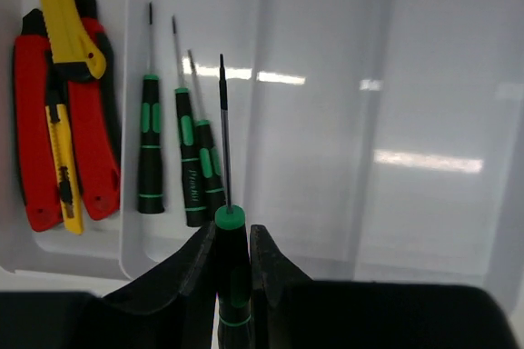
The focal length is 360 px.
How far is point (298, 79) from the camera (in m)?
0.24
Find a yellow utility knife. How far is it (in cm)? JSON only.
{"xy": [79, 60], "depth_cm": 22.8}
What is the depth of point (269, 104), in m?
0.25
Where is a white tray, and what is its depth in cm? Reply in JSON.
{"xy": [386, 117], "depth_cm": 24.1}
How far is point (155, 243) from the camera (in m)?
0.28
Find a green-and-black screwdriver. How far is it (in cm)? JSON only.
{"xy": [150, 153], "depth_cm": 25.1}
